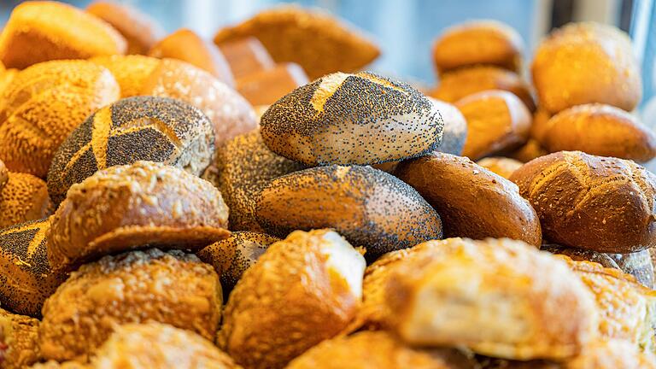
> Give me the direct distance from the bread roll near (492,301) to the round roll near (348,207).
5.3 in
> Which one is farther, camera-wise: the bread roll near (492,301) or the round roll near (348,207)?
the round roll
